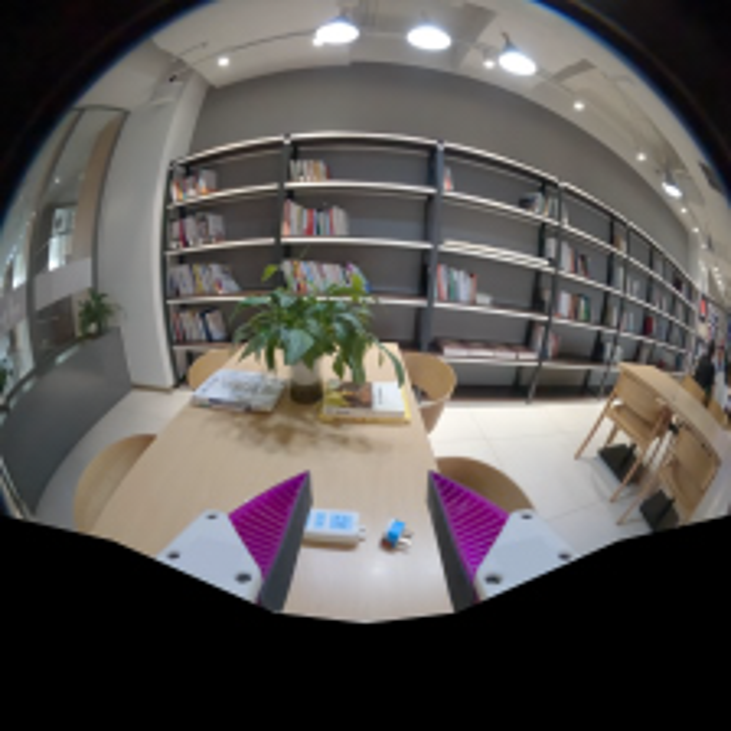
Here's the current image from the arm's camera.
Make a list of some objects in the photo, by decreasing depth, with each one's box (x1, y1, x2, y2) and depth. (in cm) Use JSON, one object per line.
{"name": "bookshelf", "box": [163, 131, 698, 401], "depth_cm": 204.9}
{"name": "wooden chair", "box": [401, 352, 457, 434], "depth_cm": 122.3}
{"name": "wooden chair", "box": [186, 349, 232, 388], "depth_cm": 100.2}
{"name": "book", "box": [193, 369, 287, 411], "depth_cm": 74.9}
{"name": "book", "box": [320, 379, 411, 424], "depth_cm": 72.7}
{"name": "green potted plant", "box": [232, 274, 405, 405], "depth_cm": 65.2}
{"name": "wooden chair", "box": [437, 457, 535, 512], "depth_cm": 57.5}
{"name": "wooden table", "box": [95, 388, 454, 620], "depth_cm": 52.9}
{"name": "white plastic device", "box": [303, 509, 366, 545], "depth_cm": 38.3}
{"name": "white plastic device", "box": [473, 509, 578, 600], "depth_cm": 7.0}

